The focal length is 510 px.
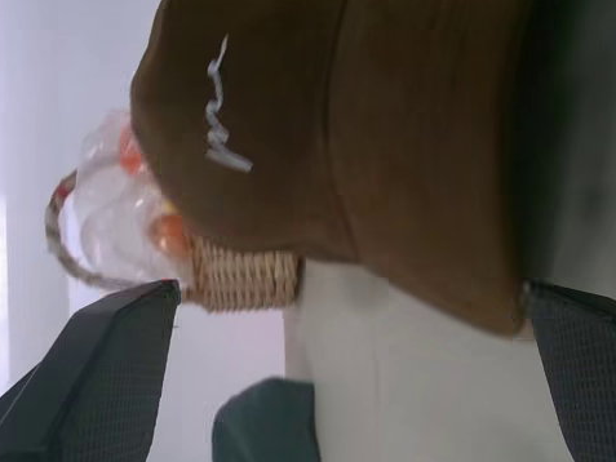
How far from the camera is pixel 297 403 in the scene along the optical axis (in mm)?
495

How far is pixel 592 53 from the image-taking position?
123mm

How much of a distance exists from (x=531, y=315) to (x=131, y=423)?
0.258 feet

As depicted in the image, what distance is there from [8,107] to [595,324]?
926 mm

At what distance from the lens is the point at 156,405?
3.47 inches

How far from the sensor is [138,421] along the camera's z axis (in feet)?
0.26

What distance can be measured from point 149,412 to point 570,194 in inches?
4.33

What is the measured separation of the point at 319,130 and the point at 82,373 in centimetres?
13.0

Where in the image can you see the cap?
(371,128)

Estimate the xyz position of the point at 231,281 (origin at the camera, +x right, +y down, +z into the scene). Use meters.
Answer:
(-0.077, 0.052, 0.517)

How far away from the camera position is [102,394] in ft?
0.22

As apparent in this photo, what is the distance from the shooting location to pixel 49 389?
2.46 inches

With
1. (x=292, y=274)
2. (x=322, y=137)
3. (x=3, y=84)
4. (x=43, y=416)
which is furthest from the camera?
(x=3, y=84)

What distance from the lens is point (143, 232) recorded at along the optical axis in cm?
55.0

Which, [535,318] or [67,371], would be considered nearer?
[67,371]

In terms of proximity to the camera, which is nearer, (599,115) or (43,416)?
(43,416)

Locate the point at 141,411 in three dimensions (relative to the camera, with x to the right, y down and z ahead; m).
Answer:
(-0.027, 0.029, 0.080)

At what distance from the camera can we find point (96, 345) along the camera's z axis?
0.225 ft
